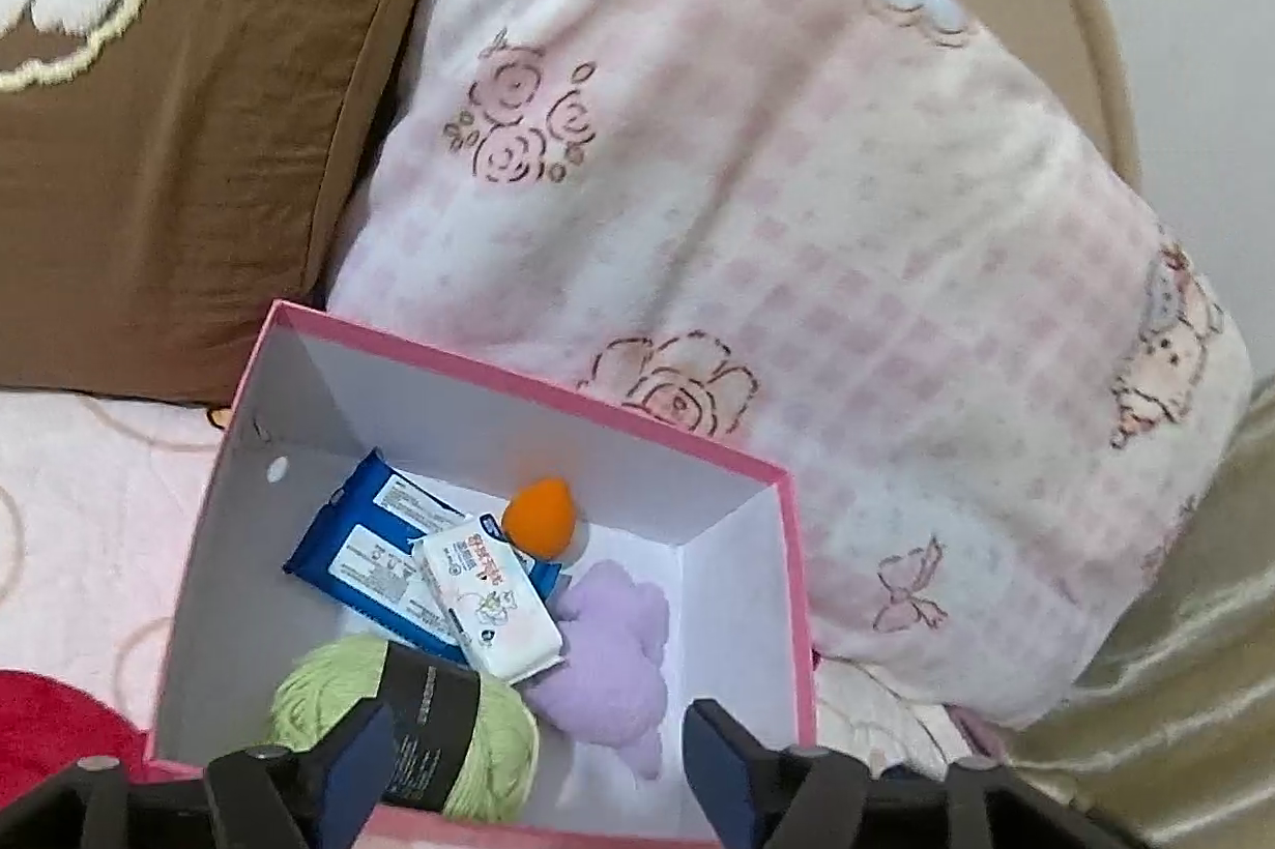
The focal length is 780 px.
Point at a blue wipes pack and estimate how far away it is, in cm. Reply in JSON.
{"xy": [356, 538], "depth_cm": 38.4}
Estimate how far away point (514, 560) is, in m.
0.38
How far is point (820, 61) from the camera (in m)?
0.29
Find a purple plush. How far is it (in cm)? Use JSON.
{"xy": [614, 664], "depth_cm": 39.5}
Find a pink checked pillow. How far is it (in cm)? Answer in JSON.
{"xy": [728, 205], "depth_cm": 34.3}
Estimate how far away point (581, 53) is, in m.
0.29
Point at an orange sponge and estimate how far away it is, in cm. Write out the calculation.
Pixel: (539, 516)
Opposite edges: (510, 499), (575, 531)
Span in pixels = sqrt((575 - 510)^2 + (531 - 499)^2) = 72 px
Real span ≈ 3.9 cm
Depth = focal length * real span / span in pixels = 780 * 3.9 / 72 = 42.2 cm
